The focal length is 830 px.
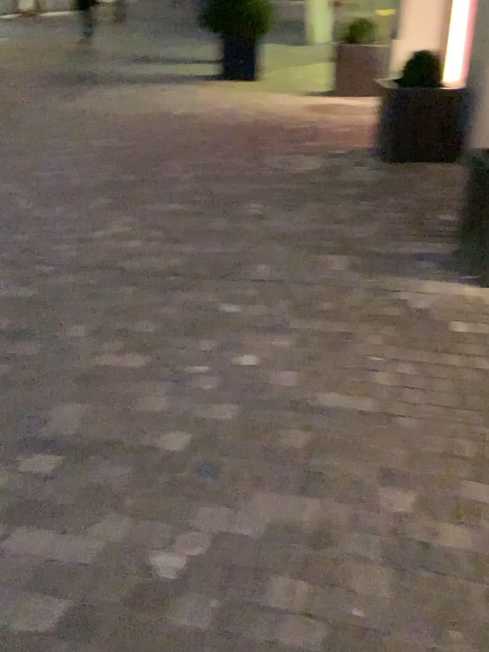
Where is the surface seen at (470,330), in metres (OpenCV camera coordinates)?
(0.87, 0.02, 3.15)

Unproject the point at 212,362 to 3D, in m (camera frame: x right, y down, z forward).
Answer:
(-0.11, 0.12, 2.83)

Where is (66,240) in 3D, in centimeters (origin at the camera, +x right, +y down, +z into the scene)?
(-85, -41, 403)

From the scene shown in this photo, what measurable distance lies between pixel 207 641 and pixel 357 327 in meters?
1.70

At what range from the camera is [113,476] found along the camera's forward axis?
2.18 meters

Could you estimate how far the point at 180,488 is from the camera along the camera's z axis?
7.02 feet

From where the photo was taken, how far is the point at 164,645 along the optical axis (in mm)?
1643

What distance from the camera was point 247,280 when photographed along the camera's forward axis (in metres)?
3.60

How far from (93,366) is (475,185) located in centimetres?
189

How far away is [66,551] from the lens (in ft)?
6.24

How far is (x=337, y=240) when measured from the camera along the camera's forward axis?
13.6 feet

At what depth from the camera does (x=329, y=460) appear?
2280 millimetres

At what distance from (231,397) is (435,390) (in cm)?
67

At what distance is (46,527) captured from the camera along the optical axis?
6.50 ft

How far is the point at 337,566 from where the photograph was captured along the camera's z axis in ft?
6.16
